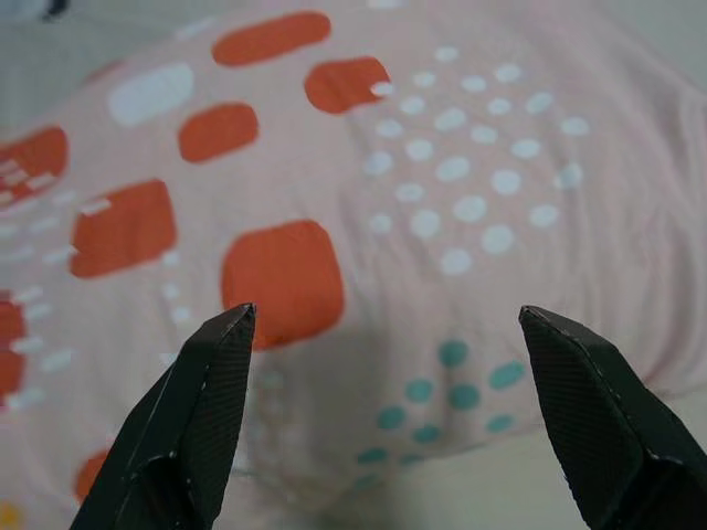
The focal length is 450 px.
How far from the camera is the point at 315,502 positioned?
0.212m

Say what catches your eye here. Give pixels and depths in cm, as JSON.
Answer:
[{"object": "pillow", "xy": [365, 211], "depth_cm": 20.8}]

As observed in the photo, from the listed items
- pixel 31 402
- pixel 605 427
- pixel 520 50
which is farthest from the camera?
pixel 520 50

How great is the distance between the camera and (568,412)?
88mm

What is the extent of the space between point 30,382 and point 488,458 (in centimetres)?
24.6

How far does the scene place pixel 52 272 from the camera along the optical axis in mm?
214

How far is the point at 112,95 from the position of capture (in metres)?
0.269

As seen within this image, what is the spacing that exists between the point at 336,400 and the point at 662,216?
0.171 meters

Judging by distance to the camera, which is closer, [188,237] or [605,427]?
[605,427]

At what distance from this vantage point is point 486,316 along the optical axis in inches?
7.94

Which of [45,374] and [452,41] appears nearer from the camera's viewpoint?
[45,374]

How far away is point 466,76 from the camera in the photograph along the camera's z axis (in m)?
0.231

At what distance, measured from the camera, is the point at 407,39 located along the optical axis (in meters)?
0.250

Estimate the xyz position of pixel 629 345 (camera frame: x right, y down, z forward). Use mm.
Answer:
(128, 42, 205)

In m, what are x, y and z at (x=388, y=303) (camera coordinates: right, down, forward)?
(0.015, 0.022, 0.200)

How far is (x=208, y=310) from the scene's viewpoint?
198mm

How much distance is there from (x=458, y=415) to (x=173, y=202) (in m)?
0.173

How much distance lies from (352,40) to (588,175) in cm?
14.8
